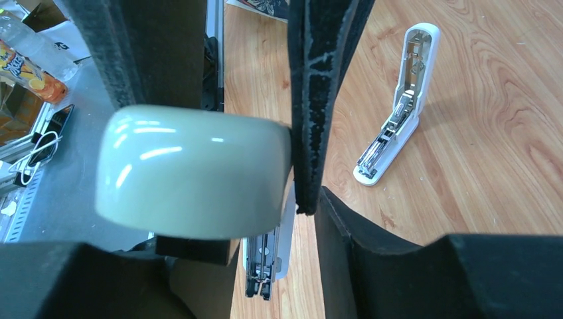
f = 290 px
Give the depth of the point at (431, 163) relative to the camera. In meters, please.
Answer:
Estimated at 0.31 m.
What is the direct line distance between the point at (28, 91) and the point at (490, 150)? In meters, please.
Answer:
1.05 m or so.
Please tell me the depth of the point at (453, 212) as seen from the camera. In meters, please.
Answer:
Around 0.29 m.
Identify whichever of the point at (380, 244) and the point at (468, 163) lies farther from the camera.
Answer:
Farther: the point at (468, 163)
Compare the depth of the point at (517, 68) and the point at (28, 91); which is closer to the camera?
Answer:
the point at (517, 68)
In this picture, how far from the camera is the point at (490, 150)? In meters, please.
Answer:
Somewhere near 0.30 m.
